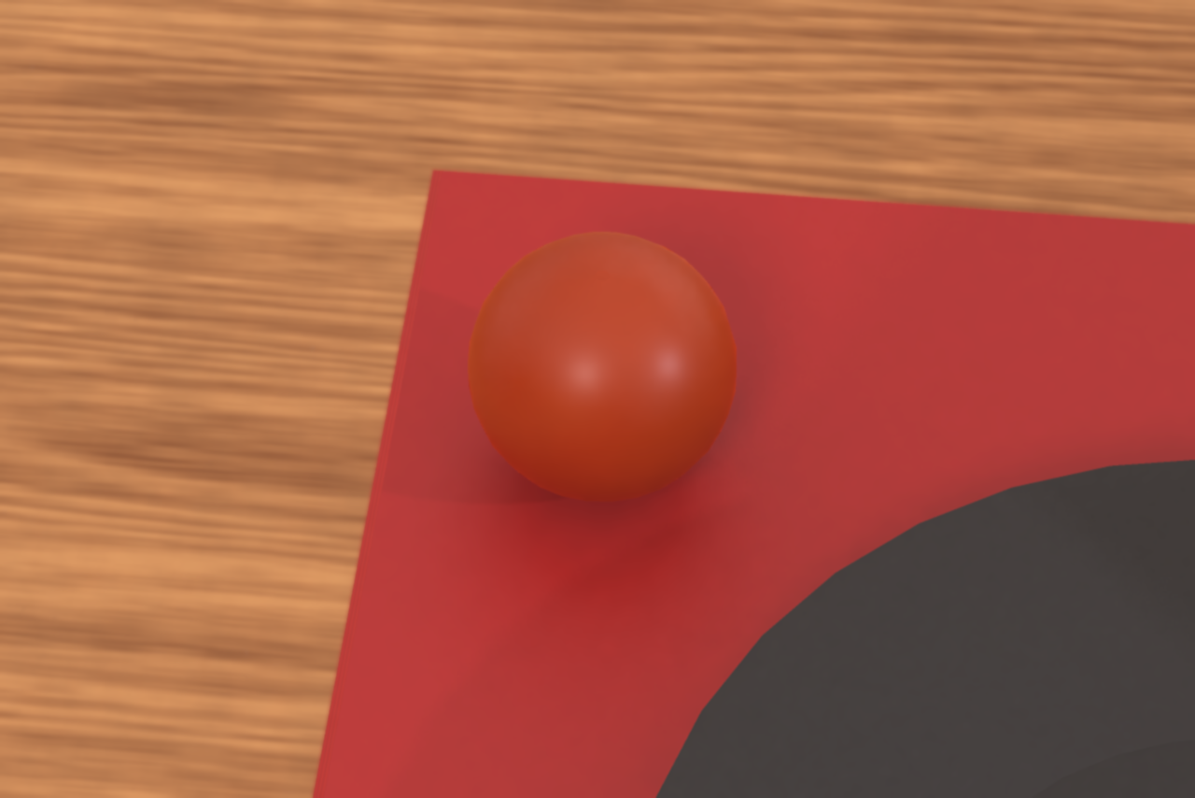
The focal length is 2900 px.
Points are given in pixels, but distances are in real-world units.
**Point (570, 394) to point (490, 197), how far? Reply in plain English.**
7.7 cm

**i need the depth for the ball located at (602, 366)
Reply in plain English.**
I'd estimate 40.9 cm.

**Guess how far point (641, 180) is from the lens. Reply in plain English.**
It's about 151.4 cm away.

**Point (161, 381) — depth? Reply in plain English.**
Roughly 142.6 cm.

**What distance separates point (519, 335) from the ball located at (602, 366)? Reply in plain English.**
Around 1.3 cm.

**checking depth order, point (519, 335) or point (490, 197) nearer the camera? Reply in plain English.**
Point (519, 335) is closer to the camera.

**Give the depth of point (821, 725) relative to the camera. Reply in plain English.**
Roughly 39.4 cm.

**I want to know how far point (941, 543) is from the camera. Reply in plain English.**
Close to 40.9 cm.

